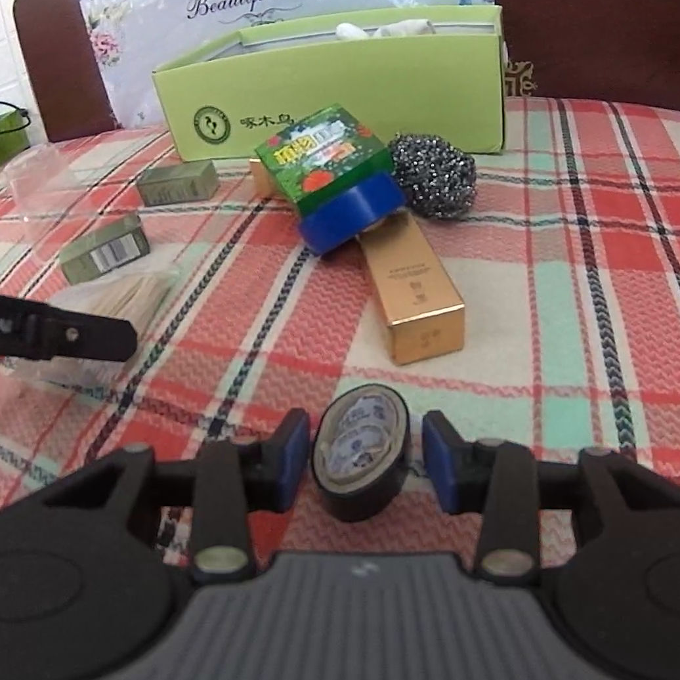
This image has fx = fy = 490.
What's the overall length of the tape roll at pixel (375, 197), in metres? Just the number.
0.054
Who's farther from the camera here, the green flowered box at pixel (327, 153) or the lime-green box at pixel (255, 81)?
lime-green box
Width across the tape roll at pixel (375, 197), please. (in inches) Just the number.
0.8
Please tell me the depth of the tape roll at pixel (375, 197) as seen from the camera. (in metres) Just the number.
0.232
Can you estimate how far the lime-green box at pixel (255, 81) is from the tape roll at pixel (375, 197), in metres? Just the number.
0.180
